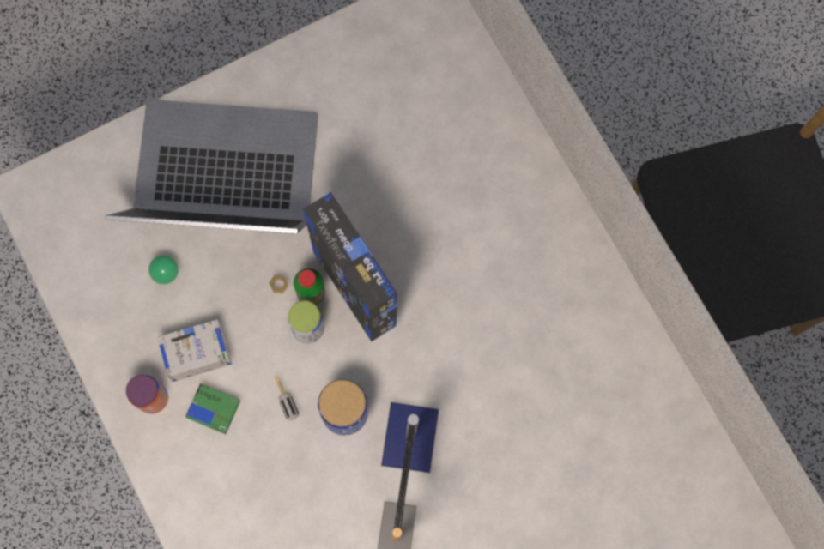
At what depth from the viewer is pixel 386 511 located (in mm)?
2241

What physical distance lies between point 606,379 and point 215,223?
2.589 ft

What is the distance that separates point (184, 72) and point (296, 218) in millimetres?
1060

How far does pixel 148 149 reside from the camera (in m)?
2.397

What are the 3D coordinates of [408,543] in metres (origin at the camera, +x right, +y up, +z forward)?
(-0.007, -0.490, 2.229)

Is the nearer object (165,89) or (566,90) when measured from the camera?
(566,90)

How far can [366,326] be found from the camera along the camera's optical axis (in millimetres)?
2230

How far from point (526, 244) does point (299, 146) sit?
1.592 feet

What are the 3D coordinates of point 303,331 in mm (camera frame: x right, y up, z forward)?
(-196, -103, 2213)

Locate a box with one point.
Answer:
[194, 350]

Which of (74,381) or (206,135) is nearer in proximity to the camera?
(206,135)

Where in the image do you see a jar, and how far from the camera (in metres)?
[305,322], 2.215 metres

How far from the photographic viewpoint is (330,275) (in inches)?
91.01

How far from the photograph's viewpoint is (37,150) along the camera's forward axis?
3202mm

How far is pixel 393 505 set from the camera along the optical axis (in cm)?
224.4

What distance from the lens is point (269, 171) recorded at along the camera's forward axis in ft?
7.845

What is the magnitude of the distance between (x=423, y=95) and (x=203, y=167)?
0.458 m

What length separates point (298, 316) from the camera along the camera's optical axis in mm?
2218

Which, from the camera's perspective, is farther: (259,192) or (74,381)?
(74,381)
